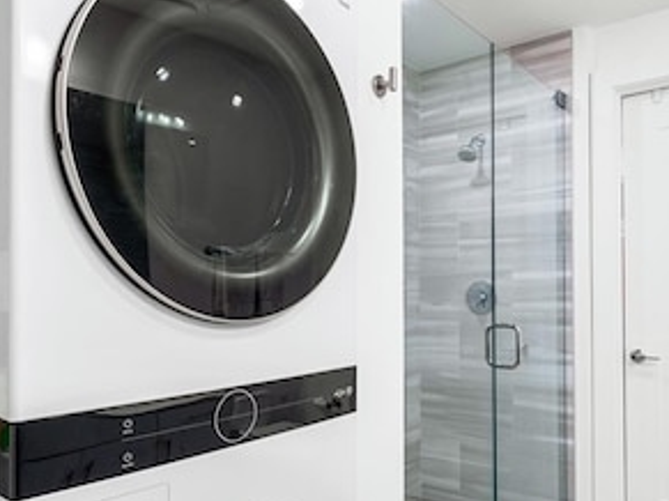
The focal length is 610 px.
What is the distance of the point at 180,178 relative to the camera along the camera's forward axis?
35.0 inches

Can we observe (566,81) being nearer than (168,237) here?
No

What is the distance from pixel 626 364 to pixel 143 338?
2484 millimetres

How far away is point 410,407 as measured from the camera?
1.84 metres

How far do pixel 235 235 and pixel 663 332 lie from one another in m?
2.36

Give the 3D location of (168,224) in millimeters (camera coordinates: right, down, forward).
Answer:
(-230, -34, 874)

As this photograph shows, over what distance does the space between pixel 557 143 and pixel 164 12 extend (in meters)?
2.27

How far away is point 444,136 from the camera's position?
6.81 feet

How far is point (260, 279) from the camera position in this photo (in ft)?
3.25

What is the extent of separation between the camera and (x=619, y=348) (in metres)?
2.70

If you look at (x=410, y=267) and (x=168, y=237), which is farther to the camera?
(x=410, y=267)

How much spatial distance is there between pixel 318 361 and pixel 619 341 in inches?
81.4

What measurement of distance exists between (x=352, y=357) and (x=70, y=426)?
57cm

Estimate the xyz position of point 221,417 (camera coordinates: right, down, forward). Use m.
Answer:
(-0.17, 0.26, 0.94)

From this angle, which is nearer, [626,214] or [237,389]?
[237,389]

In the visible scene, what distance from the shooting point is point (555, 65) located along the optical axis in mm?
2907

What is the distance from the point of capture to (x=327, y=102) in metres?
1.15

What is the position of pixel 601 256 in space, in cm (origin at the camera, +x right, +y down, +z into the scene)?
(121, 3, 272)

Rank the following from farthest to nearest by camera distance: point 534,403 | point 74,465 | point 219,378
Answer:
1. point 534,403
2. point 219,378
3. point 74,465

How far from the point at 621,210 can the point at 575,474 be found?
1223 mm

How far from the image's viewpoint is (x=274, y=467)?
103cm

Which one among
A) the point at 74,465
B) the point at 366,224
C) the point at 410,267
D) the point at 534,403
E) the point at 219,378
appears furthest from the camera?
the point at 534,403

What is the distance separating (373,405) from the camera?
1.30m
